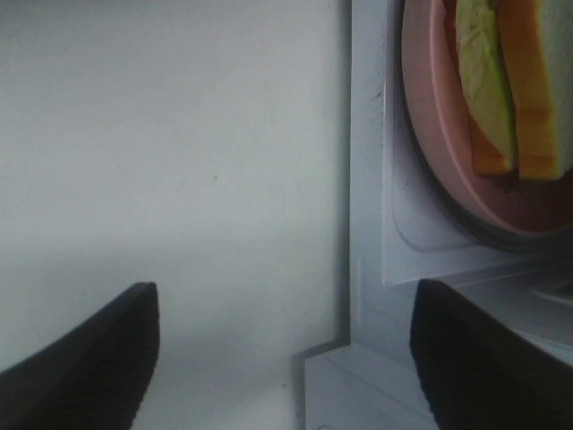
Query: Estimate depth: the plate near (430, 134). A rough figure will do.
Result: 0.22 m.
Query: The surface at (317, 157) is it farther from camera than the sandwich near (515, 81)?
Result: Yes.
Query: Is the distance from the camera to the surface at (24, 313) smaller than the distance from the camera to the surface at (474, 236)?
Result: Yes.
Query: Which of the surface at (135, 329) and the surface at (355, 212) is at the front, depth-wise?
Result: The surface at (135, 329).
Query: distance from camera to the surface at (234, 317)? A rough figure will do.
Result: 0.26 m.
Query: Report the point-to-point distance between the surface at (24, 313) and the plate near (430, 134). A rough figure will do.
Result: 0.21 m.
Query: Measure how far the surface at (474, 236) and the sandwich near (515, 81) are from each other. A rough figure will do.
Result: 0.10 m.
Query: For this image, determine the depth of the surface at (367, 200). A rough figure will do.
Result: 0.25 m.
